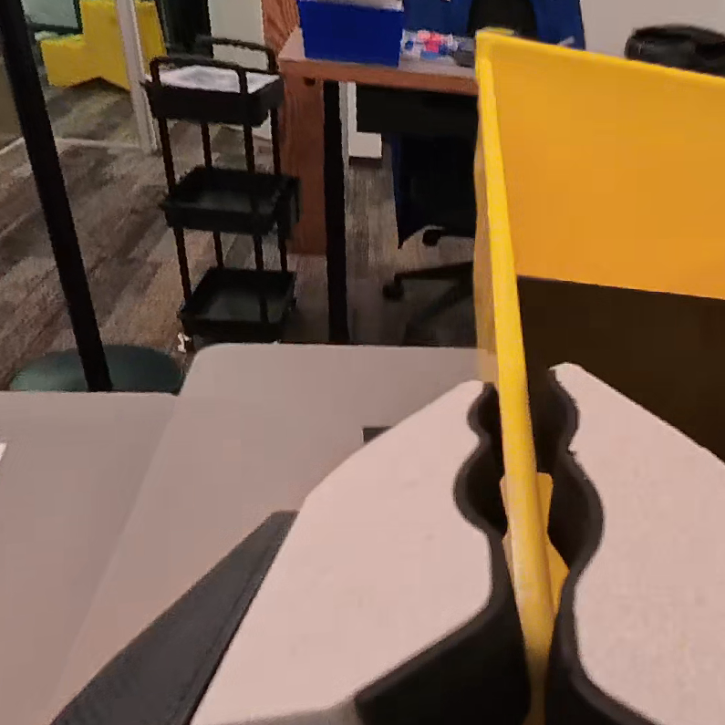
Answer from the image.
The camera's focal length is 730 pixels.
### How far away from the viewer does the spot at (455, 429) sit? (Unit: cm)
~10.8 centimeters.

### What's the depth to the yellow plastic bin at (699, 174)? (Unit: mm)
~311 millimeters.

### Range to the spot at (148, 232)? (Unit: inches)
~122.6 inches.

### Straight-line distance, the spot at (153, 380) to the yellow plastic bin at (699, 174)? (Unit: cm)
~177.1 centimeters.

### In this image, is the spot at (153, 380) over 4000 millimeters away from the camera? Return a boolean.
False

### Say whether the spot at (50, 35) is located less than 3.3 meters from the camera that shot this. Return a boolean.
False

